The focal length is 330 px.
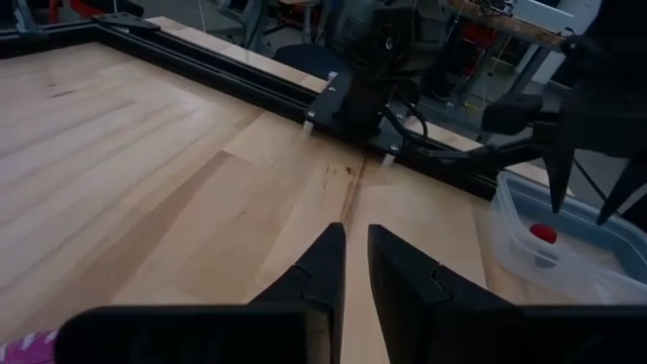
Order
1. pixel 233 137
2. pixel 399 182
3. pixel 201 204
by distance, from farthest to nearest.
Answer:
1. pixel 399 182
2. pixel 233 137
3. pixel 201 204

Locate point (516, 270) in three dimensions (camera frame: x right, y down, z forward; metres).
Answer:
(0.185, 0.083, 0.315)

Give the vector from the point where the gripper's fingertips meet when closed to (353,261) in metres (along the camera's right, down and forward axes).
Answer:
(0.013, 0.043, 0.158)

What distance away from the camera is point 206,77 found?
0.430 metres

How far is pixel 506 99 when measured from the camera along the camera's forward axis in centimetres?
31.2

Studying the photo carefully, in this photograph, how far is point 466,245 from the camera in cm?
33.1

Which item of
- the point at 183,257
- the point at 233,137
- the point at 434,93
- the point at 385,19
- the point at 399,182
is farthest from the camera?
the point at 434,93

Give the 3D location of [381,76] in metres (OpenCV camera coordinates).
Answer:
(0.062, -0.120, 0.361)

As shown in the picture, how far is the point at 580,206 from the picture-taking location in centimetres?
37.1

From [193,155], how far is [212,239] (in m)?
0.107

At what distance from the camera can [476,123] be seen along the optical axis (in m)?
2.319

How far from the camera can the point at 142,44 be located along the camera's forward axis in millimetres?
425

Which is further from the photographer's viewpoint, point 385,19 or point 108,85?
point 108,85

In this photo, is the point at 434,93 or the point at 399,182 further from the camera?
the point at 434,93

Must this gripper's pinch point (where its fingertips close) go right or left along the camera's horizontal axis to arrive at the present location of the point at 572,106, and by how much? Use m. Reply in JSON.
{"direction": "right", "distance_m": 0.161}

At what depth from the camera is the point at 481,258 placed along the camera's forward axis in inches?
12.68

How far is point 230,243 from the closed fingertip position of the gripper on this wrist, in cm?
16.0

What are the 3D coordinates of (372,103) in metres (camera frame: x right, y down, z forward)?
(0.056, -0.097, 0.390)

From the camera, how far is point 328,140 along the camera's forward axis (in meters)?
0.418

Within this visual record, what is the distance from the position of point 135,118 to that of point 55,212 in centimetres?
13.9

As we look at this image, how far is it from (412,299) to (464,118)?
8.332ft

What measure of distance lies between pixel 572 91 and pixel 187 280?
30.1cm

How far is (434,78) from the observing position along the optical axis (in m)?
2.678

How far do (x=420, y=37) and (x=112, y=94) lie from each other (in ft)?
1.088

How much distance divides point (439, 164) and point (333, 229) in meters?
0.347

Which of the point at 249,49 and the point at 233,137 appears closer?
the point at 233,137

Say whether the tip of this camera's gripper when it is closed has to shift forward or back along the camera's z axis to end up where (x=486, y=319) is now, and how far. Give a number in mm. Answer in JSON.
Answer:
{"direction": "back", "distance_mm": 70}
